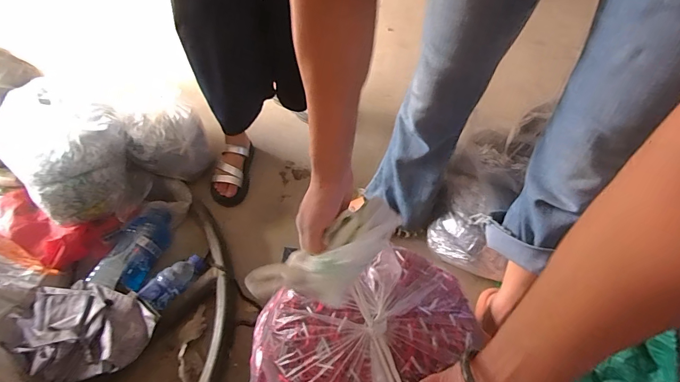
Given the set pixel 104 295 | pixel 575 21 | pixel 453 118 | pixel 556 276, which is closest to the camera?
pixel 556 276

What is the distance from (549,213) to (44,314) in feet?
3.215

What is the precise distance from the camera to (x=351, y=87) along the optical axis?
0.402 m

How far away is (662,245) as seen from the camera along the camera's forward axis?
214 mm

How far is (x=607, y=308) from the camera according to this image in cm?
23.8

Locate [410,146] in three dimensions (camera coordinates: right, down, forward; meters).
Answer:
(0.141, -0.090, 0.729)

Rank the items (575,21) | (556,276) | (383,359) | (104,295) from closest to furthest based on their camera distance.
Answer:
(556,276) → (383,359) → (104,295) → (575,21)

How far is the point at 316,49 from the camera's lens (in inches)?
14.40

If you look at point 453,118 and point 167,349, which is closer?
point 453,118

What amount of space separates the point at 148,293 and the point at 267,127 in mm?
650

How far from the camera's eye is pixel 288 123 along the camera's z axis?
126.5cm

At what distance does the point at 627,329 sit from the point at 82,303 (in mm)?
899

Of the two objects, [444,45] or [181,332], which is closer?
[444,45]

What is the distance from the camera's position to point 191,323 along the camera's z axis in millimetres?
801

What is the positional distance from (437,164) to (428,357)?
1.262 feet

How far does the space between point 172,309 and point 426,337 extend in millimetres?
583

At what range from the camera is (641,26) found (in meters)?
0.399

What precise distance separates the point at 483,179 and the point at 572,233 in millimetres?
527

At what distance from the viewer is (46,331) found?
0.715 metres

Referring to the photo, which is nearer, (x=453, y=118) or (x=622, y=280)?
(x=622, y=280)

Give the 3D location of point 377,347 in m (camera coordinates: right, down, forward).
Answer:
(0.044, 0.186, 0.433)

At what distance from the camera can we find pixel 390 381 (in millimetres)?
416

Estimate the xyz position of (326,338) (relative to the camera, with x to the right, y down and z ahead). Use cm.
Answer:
(-1.8, 19.0, 46.7)
